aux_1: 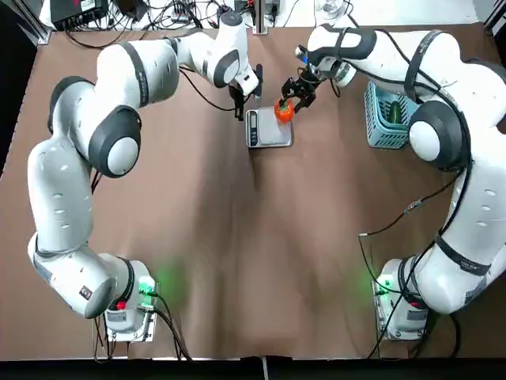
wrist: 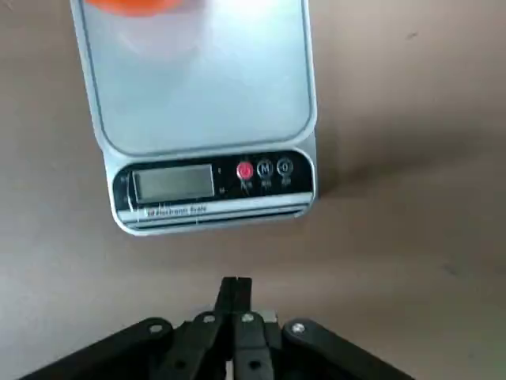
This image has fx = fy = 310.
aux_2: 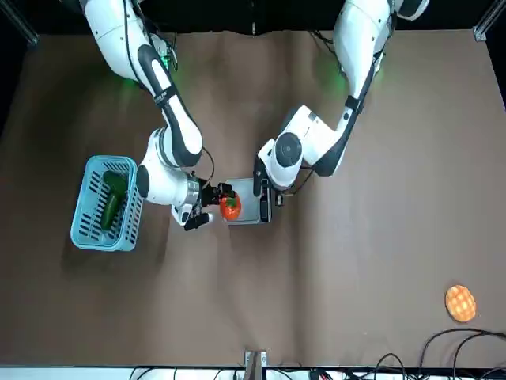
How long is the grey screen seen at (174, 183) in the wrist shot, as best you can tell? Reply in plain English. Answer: In real life, the grey screen seen at (174, 183) in the wrist shot is about 0.054 m long.
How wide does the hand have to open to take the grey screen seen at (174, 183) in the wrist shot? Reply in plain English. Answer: To grasp the grey screen seen at (174, 183) in the wrist shot, the gripper must open about 0.024 m.
